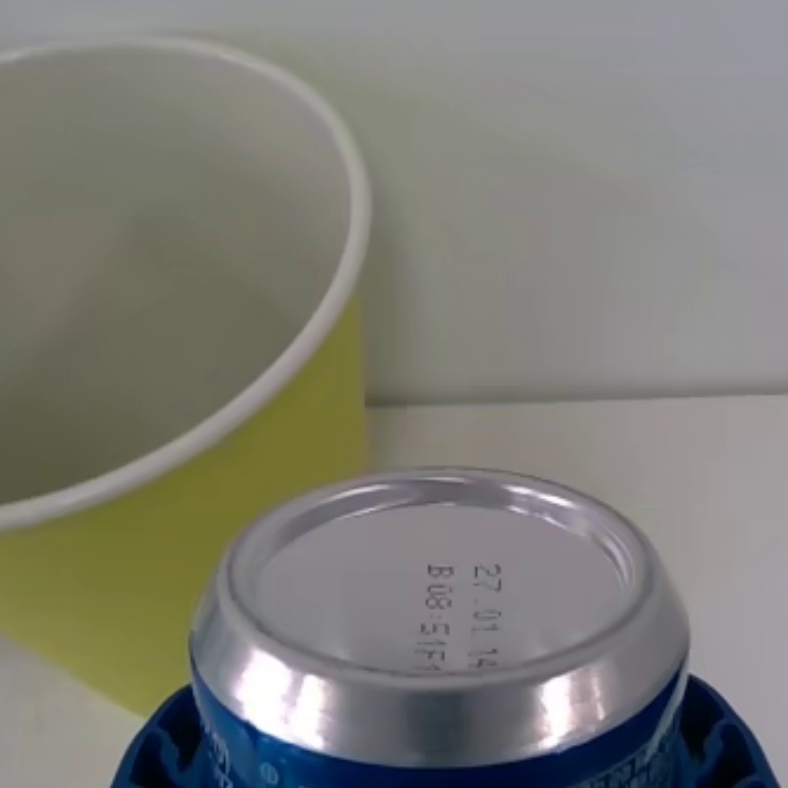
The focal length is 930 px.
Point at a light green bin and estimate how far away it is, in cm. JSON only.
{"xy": [92, 391], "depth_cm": 44.2}
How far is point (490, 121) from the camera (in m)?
0.372
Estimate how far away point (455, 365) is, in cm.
49.6
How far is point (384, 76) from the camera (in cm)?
35.4
